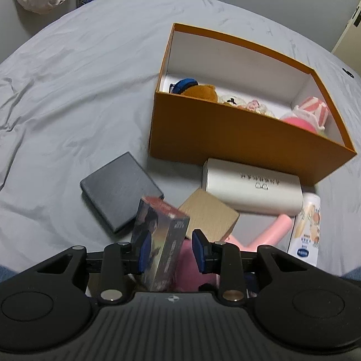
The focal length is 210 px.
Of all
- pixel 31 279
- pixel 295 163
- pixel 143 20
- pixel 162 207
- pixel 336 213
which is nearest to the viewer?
pixel 31 279

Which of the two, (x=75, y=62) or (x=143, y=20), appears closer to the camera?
(x=75, y=62)

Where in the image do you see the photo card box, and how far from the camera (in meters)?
[161,242], 0.175 meters

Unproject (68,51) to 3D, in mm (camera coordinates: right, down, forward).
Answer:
(-256, -304, 362)

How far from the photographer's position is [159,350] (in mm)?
38

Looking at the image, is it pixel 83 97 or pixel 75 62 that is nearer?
pixel 83 97

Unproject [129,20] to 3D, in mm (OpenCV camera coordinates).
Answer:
(-152, -500, 487)

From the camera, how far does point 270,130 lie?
208 millimetres

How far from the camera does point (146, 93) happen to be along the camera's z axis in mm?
323

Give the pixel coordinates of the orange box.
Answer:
(241, 139)

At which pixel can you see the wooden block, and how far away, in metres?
(209, 218), 0.210 metres

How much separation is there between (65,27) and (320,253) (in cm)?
84.4

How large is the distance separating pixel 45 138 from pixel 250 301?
1.024 ft

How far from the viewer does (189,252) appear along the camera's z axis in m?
0.18

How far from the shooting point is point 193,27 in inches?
10.85

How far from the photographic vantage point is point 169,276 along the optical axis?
184 millimetres

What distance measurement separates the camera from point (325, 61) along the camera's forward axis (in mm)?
694

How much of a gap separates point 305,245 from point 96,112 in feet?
1.22

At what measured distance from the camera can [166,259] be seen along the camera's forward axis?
17.8 centimetres

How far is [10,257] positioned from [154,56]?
0.44 meters
